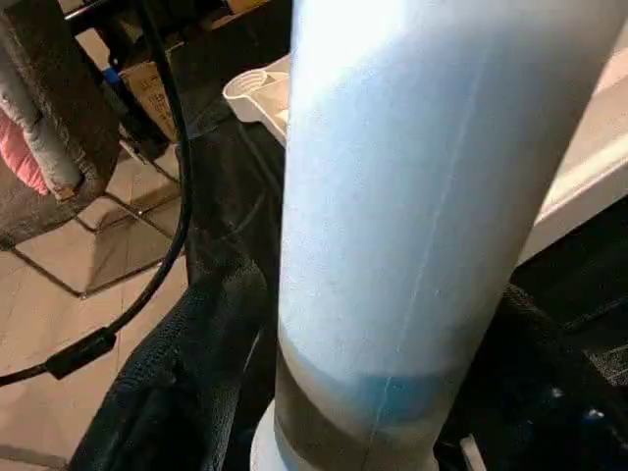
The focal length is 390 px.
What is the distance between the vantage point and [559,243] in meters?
0.220

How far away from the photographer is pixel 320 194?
57 millimetres

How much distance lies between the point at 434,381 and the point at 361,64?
2.14 inches

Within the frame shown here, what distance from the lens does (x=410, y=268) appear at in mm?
57

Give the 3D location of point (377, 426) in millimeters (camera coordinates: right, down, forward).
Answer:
(12, 36, 73)

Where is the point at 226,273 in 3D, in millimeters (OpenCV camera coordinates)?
(-19, 8, 83)

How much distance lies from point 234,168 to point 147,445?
1.069ft

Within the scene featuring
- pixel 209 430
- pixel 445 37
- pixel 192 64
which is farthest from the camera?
pixel 192 64

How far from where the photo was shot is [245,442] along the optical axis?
19.0 cm

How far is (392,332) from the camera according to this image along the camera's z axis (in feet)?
0.204

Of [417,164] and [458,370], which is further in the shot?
[458,370]

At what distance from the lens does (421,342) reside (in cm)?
6.4

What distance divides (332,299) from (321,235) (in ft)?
0.037

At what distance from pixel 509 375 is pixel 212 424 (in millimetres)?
53

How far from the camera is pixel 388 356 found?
0.065m

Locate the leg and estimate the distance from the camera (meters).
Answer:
[422, 196], 0.052 meters

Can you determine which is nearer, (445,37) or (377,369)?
(445,37)

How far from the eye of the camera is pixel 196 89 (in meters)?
0.502
